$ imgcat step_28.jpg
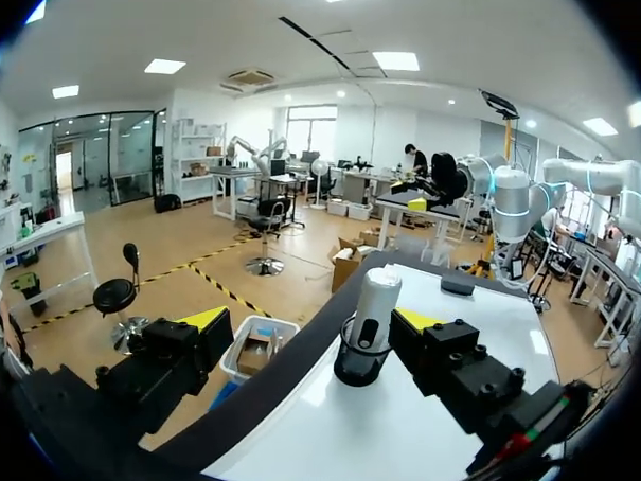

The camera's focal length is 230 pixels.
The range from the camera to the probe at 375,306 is 0.26 m.
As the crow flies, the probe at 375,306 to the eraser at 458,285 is 0.46 m.
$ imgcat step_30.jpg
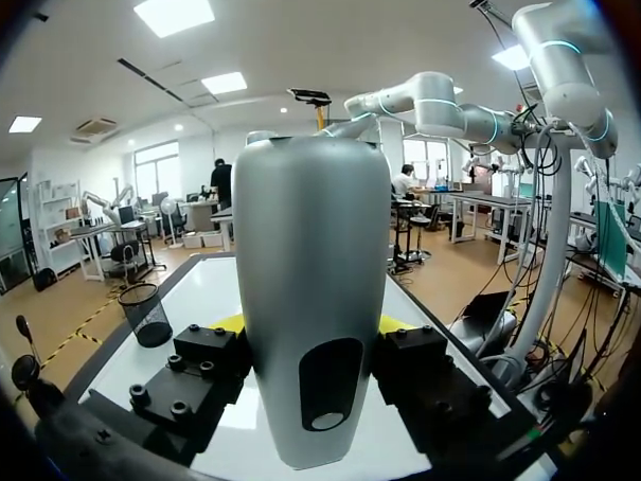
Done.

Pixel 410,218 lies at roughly 2.60 m from the camera.
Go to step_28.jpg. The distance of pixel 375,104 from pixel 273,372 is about 5.71 m.
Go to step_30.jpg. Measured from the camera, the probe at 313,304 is 0.07 m away.
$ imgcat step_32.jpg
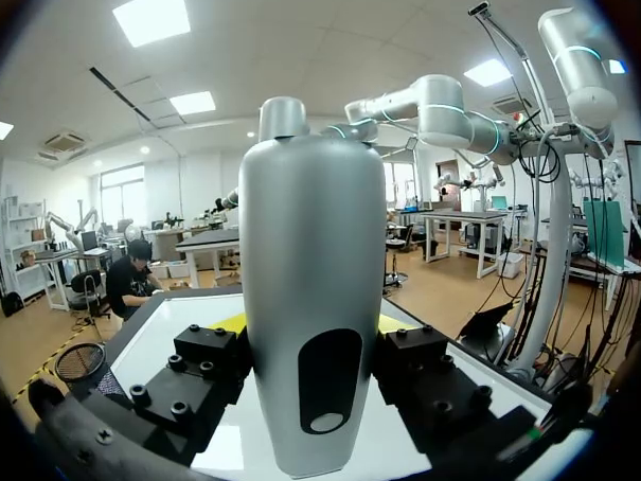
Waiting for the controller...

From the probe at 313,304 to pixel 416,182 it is 6.04 m.
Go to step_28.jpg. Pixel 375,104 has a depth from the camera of 4.59 m.
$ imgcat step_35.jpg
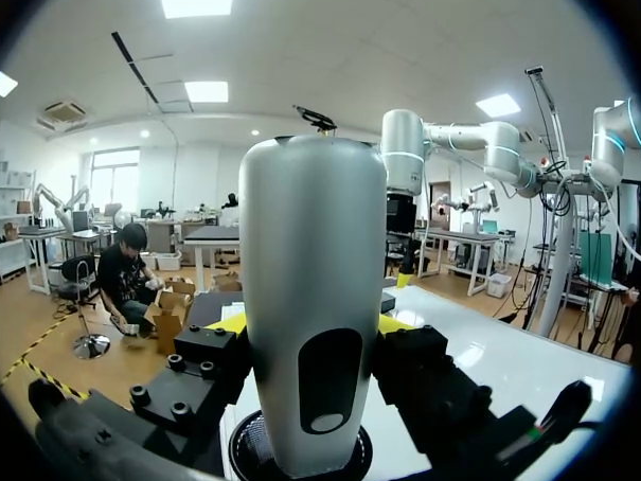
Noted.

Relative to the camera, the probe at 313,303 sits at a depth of 0.07 m.
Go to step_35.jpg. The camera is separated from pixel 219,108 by 2.89 m.
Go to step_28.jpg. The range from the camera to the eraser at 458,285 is 0.56 m.
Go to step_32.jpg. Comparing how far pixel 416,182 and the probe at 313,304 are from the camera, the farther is pixel 416,182.
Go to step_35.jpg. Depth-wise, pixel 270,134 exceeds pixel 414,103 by 1.48 m.
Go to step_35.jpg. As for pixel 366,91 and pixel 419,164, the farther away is pixel 366,91.
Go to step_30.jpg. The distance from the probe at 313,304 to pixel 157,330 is 0.39 m.
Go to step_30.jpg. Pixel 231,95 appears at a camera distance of 3.01 m.
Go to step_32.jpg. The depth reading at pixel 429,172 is 5.48 m.
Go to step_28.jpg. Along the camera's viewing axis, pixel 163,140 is 3.89 m out.
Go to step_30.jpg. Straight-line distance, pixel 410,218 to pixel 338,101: 2.92 m.
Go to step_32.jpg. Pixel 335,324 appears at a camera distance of 0.07 m.
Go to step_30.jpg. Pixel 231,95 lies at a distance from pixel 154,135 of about 2.40 m.
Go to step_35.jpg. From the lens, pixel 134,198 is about 3.85 m away.
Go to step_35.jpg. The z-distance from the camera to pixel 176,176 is 4.17 m.
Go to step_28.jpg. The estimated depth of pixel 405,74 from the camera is 2.69 m.
